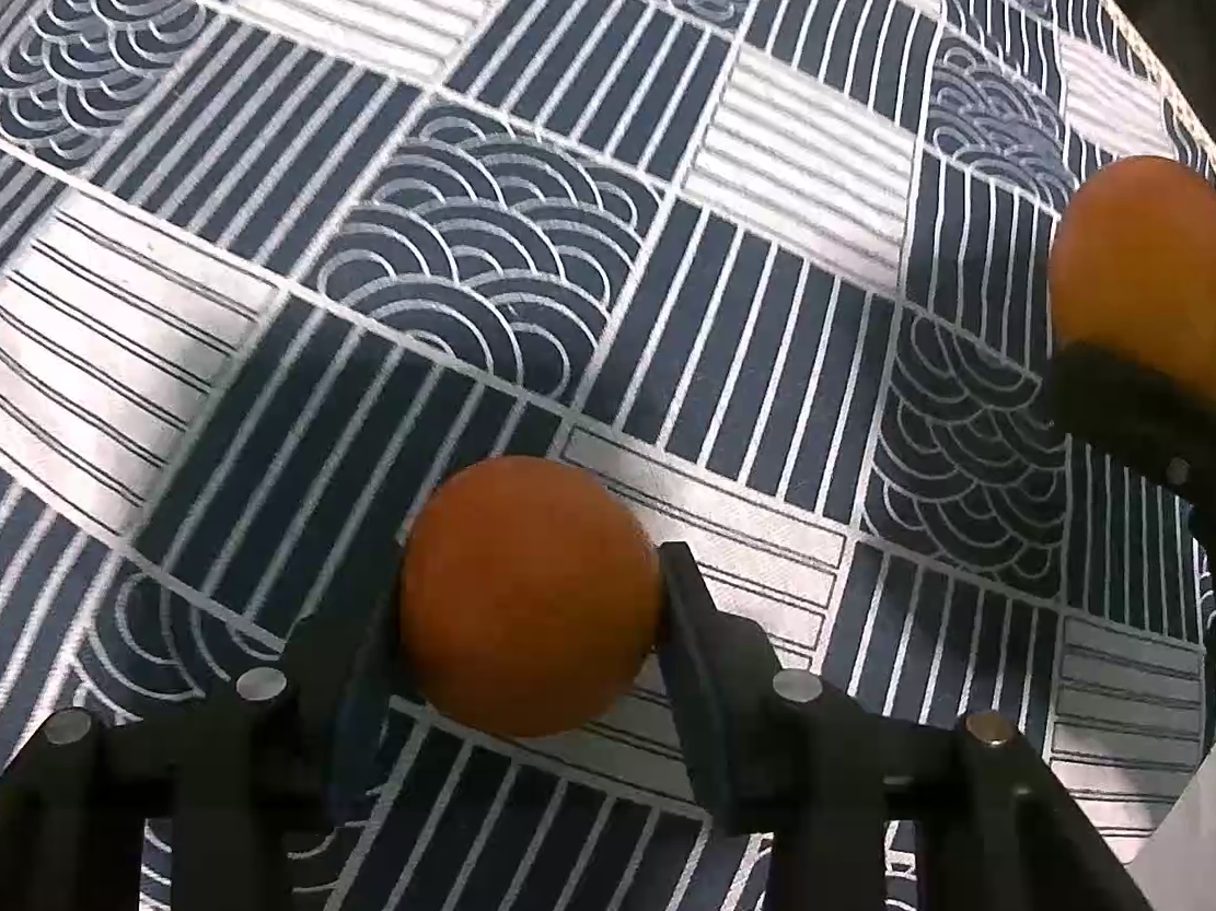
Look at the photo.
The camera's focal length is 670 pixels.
the large orange at (531, 585), width
(Unit: millimetres) Just the number. -> 38
Guess how far the large orange at (531, 585) is from the lens. (Unit: millimetres) Just the number. -> 90
